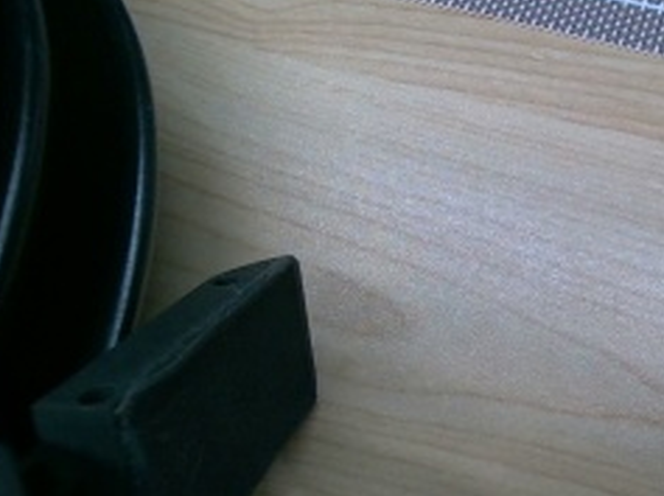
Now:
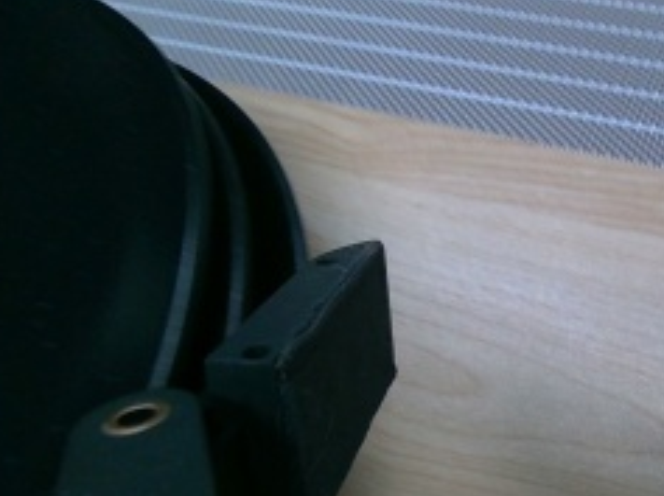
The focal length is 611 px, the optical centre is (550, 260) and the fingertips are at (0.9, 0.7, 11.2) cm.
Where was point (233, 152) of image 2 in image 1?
[47, 18]
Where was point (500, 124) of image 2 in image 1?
out of view
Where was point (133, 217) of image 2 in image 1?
out of view
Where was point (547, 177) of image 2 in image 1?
[507, 60]
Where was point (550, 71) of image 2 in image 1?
out of view
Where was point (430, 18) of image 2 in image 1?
out of view
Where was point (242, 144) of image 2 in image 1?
[84, 3]
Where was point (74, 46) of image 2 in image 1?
out of view
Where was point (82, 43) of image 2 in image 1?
out of view
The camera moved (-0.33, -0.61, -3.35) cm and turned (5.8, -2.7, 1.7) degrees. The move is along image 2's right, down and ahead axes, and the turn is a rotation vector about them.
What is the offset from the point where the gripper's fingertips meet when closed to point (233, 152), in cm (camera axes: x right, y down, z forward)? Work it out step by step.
Match in image 1: (47, 18)
Lens distortion: small
Corrected for the turn = (47, 18) rotated by (-5.8, 2.7, -1.7) degrees = (103, 108)
Shift in x = 103 − 233 = -130 px
Pixels from centre = 103 − 550 = -447 px
Depth = (focal length × move right − pixels from centre × move ahead) ÷ shift = (611 × (-0.33) − (-447) × (-3.35)) ÷ (-130) = (-201.63 − 1497.45) ÷ (-130) = -1699.08 ÷ (-130) = 13.1 cm
Right of the camera = (x − centre x) × depth ÷ focal length = (233 − 550) × 13.1 ÷ 611 = -6.8 cm
Down from the camera = (y − centre y) × depth ÷ focal length = (152 − 260) × 13.1 ÷ 611 = -2.3 cm
Offset = (right, down, depth) − fingertips = (-6.8, -2.3, 13.1) − (0.9, 0.7, 11.2) = (-7.7, -3.0, 1.9) cm
If I closed now, would that point be between the fingertips? no
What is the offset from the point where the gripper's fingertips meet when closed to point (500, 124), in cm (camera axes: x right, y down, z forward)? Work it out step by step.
Match in image 1: out of view, so can't triangulate
Depth ≈ 17.3 cm
Right of the camera = (x − centre x) × depth ÷ focal length = (500 − 550) × 17.3 ÷ 611 = -1.4 cm
Down from the camera = (y − centre y) × depth ÷ focal length = (124 − 260) × 17.3 ÷ 611 = -3.9 cm
Offset = (right, down, depth) − fingertips = (-1.4, -3.9, 17.3) − (0.9, 0.7, 11.2) = (-2.3, -4.6, 6.1) cm
If I closed now, would that point be between the fingertips? no
